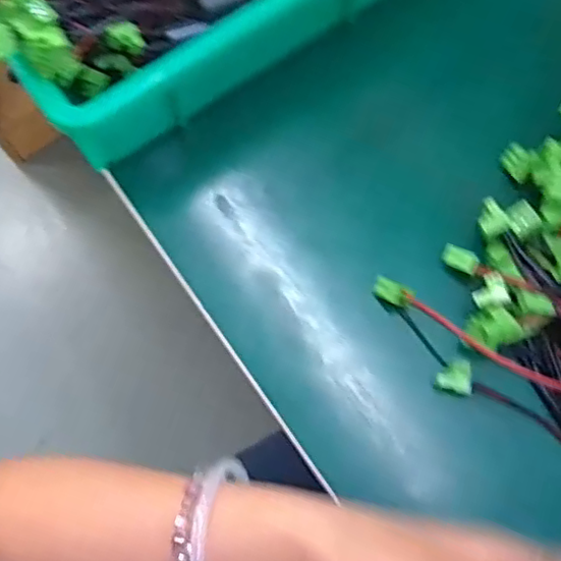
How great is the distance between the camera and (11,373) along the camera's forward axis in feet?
3.81

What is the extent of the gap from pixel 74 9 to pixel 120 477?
0.26 m

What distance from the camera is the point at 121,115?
1.150 ft

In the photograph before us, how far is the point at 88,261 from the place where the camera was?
3.938 ft

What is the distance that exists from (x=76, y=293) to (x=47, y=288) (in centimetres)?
6.8

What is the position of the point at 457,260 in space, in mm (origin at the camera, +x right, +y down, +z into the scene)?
(103, -14, 365)

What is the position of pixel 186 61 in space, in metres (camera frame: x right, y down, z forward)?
(-0.055, -0.129, 0.347)

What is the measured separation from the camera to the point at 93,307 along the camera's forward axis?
3.844 ft

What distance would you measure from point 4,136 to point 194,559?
1138mm

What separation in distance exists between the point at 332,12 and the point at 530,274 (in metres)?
0.22

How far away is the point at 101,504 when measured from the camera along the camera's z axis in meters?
0.31

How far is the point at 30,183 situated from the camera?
1.30 metres

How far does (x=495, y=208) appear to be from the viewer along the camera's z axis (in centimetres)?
36.0

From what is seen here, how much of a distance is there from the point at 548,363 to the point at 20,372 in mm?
1022

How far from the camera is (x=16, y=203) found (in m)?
1.29

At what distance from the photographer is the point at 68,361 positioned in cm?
115.4

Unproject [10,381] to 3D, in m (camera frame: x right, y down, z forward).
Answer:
(-0.490, 0.173, 1.155)
